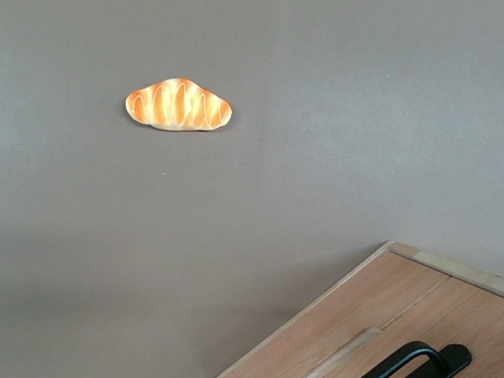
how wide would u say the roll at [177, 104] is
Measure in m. about 0.067 metres
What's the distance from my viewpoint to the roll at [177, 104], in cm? about 54.8 centimetres
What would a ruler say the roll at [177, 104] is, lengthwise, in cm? about 13.7 centimetres
